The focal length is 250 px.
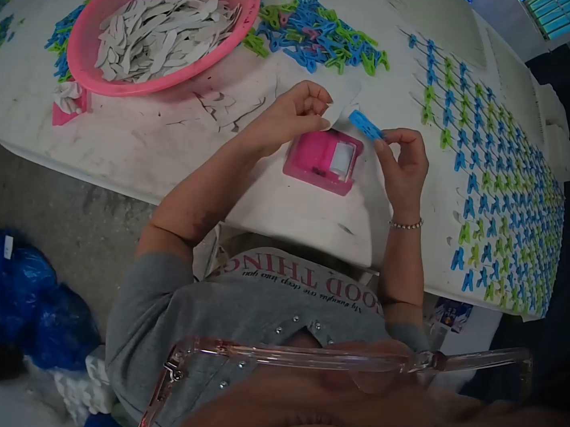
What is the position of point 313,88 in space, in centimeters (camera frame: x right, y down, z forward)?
(4.0, -16.7, 29.9)

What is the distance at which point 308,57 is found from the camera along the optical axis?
40.3 centimetres

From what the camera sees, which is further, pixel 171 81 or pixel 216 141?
pixel 216 141

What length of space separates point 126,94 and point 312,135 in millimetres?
290

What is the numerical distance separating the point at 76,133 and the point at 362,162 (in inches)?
22.25

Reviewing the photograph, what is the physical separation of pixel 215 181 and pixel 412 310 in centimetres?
36.3

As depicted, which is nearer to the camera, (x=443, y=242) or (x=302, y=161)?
(x=302, y=161)

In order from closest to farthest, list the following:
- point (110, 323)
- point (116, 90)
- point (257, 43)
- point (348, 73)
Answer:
1. point (110, 323)
2. point (116, 90)
3. point (257, 43)
4. point (348, 73)

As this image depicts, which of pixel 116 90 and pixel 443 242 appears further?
pixel 443 242

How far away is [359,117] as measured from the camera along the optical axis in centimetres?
29.2

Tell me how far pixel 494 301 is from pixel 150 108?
970 mm

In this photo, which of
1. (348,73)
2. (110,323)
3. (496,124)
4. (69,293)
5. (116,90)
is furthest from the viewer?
(69,293)

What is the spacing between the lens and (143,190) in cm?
37.5

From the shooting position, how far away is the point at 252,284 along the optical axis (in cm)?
26.0

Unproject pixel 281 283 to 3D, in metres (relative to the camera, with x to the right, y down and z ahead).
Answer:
(-0.004, 0.079, 0.271)

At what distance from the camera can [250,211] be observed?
399 millimetres

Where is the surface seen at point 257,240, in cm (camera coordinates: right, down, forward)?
(-6.3, 6.3, 56.4)

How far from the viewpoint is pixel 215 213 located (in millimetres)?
350

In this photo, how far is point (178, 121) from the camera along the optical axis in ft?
1.242

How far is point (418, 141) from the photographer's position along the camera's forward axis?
0.895 ft

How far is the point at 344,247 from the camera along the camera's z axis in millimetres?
421

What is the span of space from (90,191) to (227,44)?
4.170 feet

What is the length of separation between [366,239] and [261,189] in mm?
205
